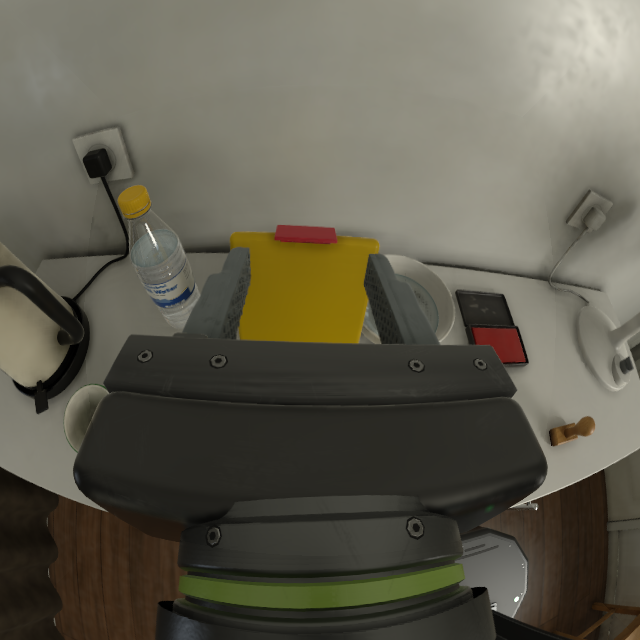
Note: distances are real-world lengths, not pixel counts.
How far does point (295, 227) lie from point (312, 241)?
2.3cm

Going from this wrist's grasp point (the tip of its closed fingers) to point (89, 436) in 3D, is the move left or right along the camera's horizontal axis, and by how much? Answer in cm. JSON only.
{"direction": "left", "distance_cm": 4.3}

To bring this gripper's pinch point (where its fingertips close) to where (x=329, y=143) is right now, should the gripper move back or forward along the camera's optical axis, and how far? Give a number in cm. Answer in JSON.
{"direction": "forward", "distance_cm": 16.7}

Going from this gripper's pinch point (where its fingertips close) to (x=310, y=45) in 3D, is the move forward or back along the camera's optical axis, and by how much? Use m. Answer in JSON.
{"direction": "forward", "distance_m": 0.057}

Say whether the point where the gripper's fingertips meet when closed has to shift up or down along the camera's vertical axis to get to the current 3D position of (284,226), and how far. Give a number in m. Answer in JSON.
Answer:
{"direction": "up", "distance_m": 0.040}

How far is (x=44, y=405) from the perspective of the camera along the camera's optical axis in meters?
0.274

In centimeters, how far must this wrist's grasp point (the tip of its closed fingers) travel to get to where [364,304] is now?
10.9

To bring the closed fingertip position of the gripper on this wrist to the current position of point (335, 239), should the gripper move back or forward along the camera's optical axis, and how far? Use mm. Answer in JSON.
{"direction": "forward", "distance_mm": 42}

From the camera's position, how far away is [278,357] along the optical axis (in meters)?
0.074

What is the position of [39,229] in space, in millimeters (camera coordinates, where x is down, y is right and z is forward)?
(-178, -551, 386)

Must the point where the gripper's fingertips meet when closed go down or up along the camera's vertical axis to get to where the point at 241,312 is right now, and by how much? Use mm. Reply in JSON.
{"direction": "down", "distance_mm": 26}

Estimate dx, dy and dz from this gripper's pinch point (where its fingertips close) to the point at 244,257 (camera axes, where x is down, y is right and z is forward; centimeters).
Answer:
(-0.1, -3.1, -1.9)

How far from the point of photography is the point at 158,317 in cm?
40.6

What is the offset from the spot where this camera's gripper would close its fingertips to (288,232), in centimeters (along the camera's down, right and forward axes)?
(-3.3, -1.6, 4.5)

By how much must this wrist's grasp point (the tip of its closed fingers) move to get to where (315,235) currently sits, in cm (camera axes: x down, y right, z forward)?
(-3.0, 0.3, 4.5)

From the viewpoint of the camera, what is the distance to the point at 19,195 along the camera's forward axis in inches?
12.16

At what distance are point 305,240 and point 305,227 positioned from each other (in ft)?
0.065

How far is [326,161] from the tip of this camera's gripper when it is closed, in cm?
25.9

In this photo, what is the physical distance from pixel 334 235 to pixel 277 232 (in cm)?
4.1

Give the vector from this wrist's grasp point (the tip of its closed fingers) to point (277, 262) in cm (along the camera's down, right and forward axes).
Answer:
(-1.5, -2.7, 6.8)
